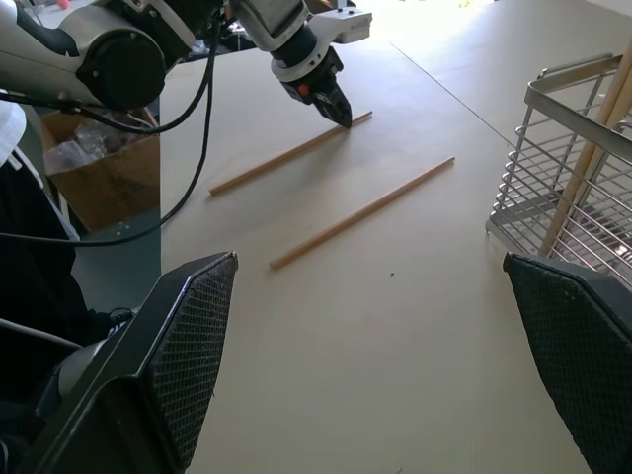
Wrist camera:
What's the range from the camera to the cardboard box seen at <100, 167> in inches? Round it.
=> 52 inches
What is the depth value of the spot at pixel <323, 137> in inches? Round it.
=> 19 inches
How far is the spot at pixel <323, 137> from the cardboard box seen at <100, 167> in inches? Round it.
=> 44 inches
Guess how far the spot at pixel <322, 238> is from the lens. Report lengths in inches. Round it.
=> 14 inches
